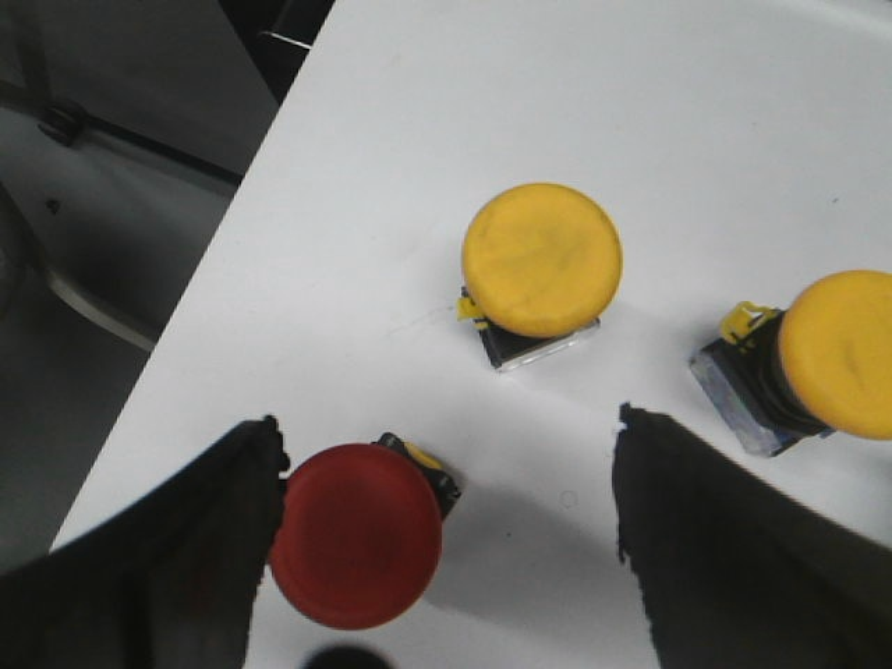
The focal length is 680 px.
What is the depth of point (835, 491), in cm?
22.0
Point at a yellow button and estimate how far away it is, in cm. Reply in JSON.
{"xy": [540, 254], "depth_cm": 17.1}
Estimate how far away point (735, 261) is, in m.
0.243
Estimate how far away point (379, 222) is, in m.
0.251
